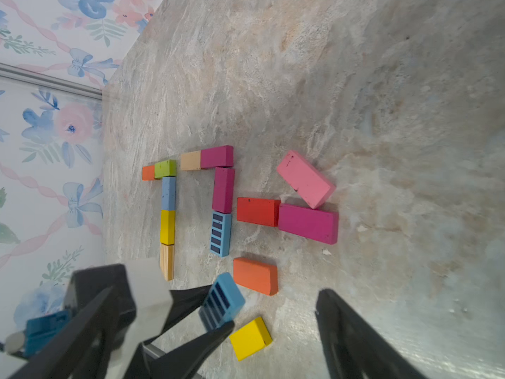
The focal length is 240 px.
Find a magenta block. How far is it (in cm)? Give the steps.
Pixel: (306, 222)
Edge pixels: (279, 219), (337, 229)
Size in the image = √((337 − 279)² + (229 − 219)²) = 59 px
Real size ≈ 6.2 cm
Distance from the camera = focal length × real size / size in the image = 240 × 6.2 / 59 = 25.2 cm
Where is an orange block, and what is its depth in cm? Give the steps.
Pixel: (254, 275)
Edge pixels: (233, 270), (277, 282)
Size in the image = √((277 − 233)² + (282 − 270)²) = 46 px
Real size ≈ 6.2 cm
Distance from the camera = focal length × real size / size in the image = 240 × 6.2 / 46 = 32.3 cm
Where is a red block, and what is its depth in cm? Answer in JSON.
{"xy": [256, 210], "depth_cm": 30.2}
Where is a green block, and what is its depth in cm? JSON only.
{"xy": [165, 168], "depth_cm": 47.6}
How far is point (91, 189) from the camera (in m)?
0.84
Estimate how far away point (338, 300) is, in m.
0.08
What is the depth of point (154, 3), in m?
0.59
